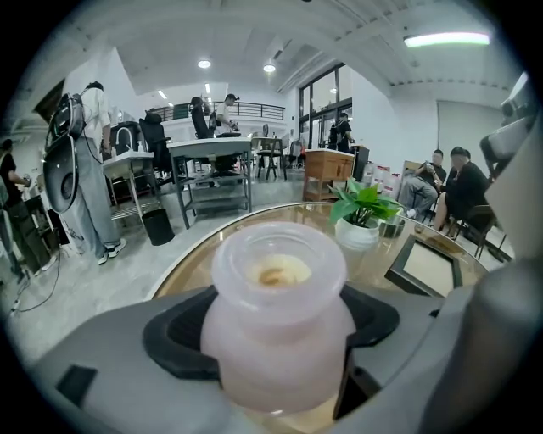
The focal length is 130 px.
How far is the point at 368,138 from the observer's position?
2689mm

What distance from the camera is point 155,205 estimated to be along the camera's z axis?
1.156 meters

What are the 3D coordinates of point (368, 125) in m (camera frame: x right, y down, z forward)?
(2.590, -2.574, 2.553)

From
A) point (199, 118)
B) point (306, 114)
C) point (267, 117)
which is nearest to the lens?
point (199, 118)

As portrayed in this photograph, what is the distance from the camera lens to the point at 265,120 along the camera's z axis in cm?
571.2

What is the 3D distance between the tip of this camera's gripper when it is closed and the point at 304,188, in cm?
190.9

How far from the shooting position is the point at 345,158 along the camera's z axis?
151.1 centimetres

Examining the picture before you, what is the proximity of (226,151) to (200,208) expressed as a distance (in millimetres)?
590

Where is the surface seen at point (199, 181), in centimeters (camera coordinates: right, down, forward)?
(-67.0, -33.5, 104.1)

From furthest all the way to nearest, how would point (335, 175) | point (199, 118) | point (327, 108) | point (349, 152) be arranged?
point (327, 108), point (349, 152), point (335, 175), point (199, 118)

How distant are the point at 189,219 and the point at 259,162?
4.990ft

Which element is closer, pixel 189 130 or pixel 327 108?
pixel 327 108

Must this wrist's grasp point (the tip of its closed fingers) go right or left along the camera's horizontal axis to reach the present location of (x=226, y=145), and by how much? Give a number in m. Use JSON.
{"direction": "left", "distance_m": 0.391}

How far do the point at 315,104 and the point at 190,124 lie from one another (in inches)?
227.02

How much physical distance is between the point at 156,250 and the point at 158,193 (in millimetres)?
816

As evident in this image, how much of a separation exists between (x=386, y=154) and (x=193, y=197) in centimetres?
411.0

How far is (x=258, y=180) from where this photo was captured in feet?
5.967

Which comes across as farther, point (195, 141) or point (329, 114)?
point (329, 114)

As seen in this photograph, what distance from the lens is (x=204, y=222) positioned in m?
1.219

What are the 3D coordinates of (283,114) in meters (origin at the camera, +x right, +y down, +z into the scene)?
(0.533, -5.692, 5.788)

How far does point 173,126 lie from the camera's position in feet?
14.407

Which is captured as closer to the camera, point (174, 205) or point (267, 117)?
point (174, 205)

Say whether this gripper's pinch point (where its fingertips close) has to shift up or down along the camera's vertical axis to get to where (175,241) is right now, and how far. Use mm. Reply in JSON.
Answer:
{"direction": "down", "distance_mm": 133}

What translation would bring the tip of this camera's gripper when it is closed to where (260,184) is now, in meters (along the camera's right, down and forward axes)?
(-0.188, -0.500, 1.510)

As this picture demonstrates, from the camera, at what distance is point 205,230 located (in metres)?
1.085

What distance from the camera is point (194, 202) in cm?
127.7

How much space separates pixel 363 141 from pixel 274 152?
9.704ft
